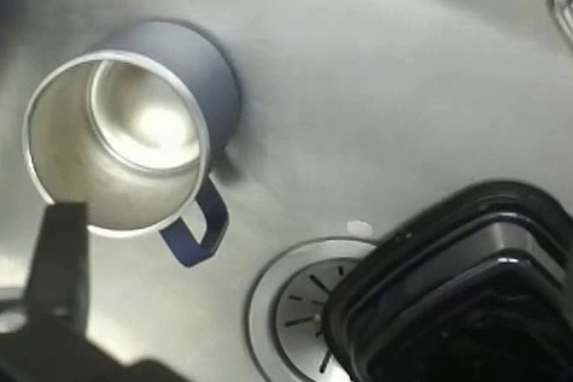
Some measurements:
- The cup near 136,105: how wide (inches)?
- 4.1 in
- Let me check the distance from the black container near 463,352 to the cup near 136,105. Answer in inches.
- 8.4 in
